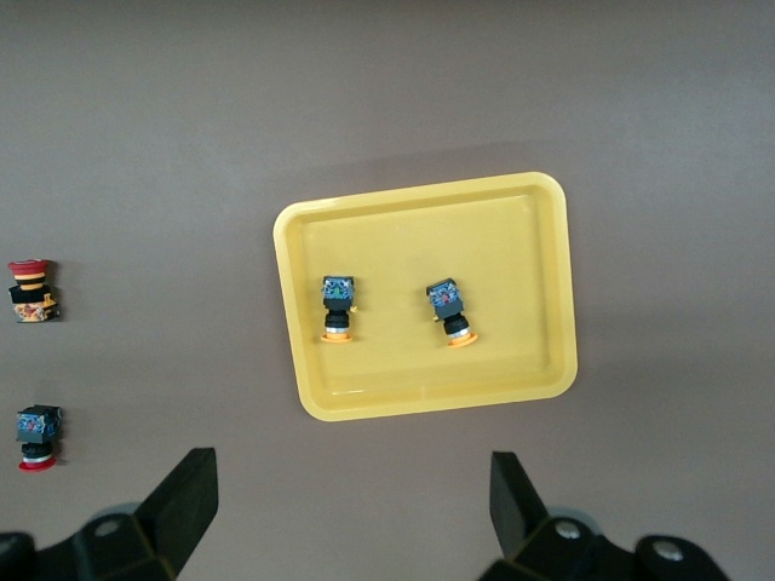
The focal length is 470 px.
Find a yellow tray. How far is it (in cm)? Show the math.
Position in the image: (516, 241)
Endpoints: (286, 315), (572, 281)
Apparent size = √((572 − 286)² + (315 − 281)²) = 288 px
Real size ≈ 33.7 cm
Distance = focal length × real size ÷ apparent size = 470 × 33.7 ÷ 288 = 55.0 cm
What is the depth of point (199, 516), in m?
0.136
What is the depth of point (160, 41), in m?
0.541
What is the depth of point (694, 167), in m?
0.539
